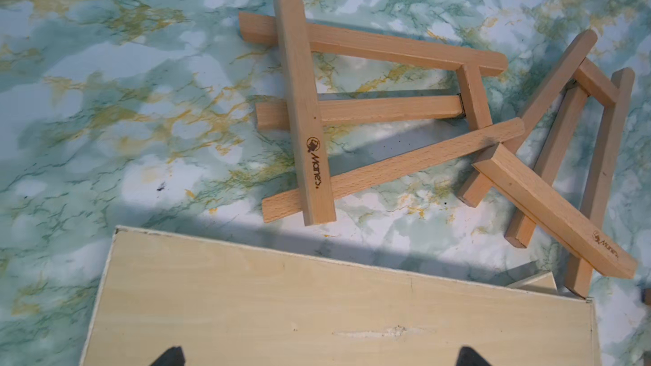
### Is the wooden easel near column 287, row 31 less than 500 mm away from the gripper tips or not?
yes

### What is the depth gap between the gripper fingertips and the board near column 320, row 346, along the approach direction only? Reply in plain English.
105 mm.

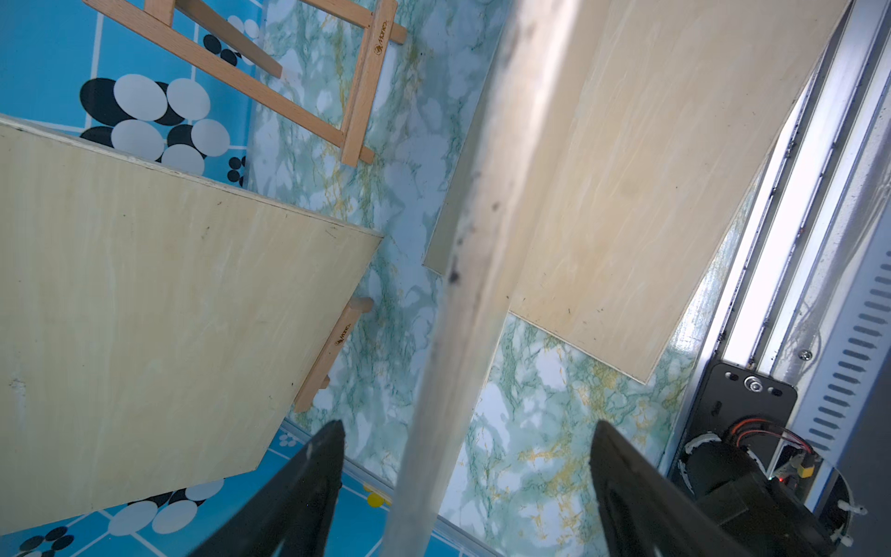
### Is the small easel near column 150, row 22 less than 700 mm away from the gripper tips or not?
yes

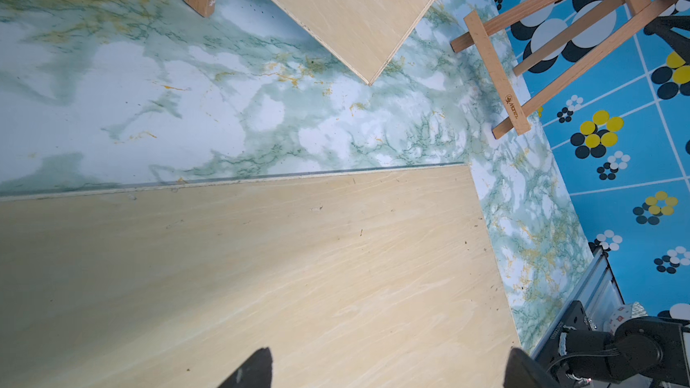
### Is the plywood board near column 134, row 291 less than 400 mm away from the gripper tips or not?
yes

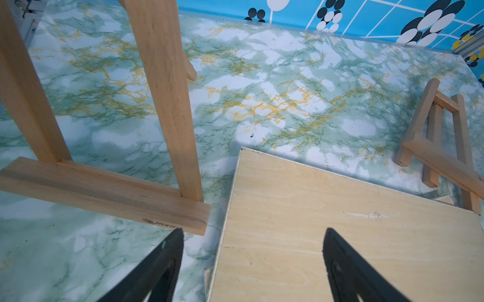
### Is the wooden easel near column 54, row 179 less than 90 mm away from the gripper tips or not?
no

